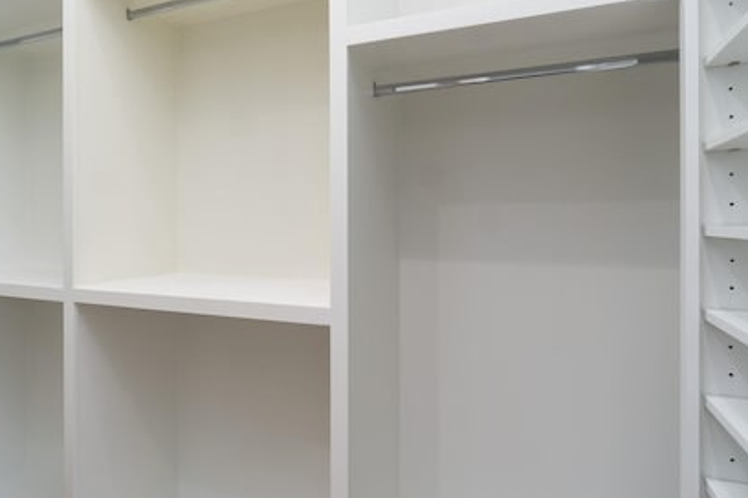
- Guess how far the metal hanging rod located at x=530, y=72 is from the lens. Use m.
- 1.55m.
- Say how far the white shelf located at x=219, y=297 is from the metal hanging rod located at x=530, y=72. Use m.
- I get 1.01m.
- What's the camera's distance to the white shelf located at x=219, y=297? Use m.
- Depth: 1.64m.
- Guess the length of the metal hanging rod located at x=530, y=72. Use m.
- Roughly 0.74m at its longest.
